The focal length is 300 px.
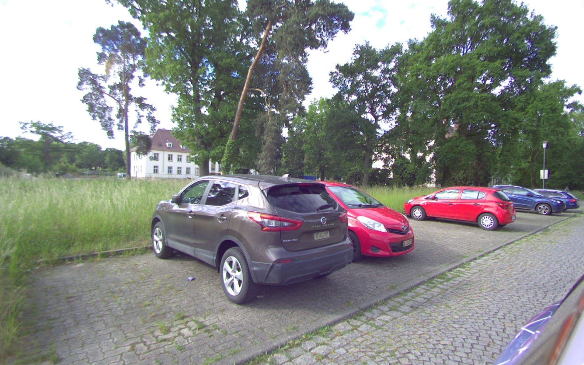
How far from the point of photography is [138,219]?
700cm

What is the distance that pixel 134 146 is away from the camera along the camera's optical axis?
4023cm

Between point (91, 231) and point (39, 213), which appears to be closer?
point (91, 231)

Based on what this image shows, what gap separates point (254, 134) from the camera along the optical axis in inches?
1188

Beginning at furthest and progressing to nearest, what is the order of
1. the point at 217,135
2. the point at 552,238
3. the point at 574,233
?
the point at 217,135
the point at 574,233
the point at 552,238

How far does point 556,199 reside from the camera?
17.1m

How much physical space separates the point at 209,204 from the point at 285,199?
1358 millimetres

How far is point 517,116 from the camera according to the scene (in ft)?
111

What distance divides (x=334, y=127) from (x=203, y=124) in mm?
14962

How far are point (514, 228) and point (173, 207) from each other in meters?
11.8

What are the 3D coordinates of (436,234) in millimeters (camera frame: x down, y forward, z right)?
(1613, 9168, 4516)

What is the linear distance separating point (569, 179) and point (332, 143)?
65.7 m

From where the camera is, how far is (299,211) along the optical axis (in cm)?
366

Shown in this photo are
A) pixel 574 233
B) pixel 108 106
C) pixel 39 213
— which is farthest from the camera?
pixel 108 106

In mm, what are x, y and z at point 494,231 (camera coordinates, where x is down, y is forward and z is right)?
(1695, 10208, 6979)

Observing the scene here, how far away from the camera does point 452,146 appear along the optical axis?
36979 mm

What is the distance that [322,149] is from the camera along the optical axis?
60472 millimetres

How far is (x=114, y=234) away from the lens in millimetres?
6381

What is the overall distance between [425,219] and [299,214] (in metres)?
10.4

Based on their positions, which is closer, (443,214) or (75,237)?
(75,237)

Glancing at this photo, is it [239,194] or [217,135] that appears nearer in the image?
[239,194]

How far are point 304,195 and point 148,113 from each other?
141ft

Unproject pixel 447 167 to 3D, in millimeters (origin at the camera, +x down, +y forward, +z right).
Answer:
(-1533, 40901, 21592)
